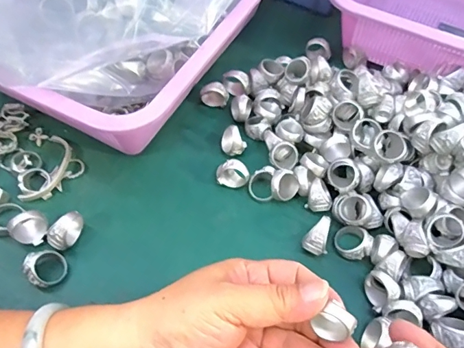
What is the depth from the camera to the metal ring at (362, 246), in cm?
33.2
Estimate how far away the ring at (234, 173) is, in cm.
35.4
